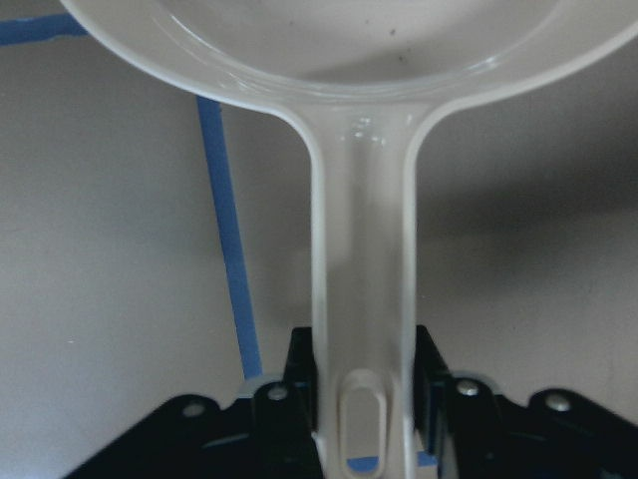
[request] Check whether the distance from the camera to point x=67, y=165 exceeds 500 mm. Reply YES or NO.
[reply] NO
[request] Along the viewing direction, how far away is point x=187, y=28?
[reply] 167 mm
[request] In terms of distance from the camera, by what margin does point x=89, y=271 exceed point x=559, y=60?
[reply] 92 mm
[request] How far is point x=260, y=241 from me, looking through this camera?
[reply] 228 mm
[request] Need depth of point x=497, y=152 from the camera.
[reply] 219 mm
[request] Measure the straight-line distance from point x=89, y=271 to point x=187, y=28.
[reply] 131 mm
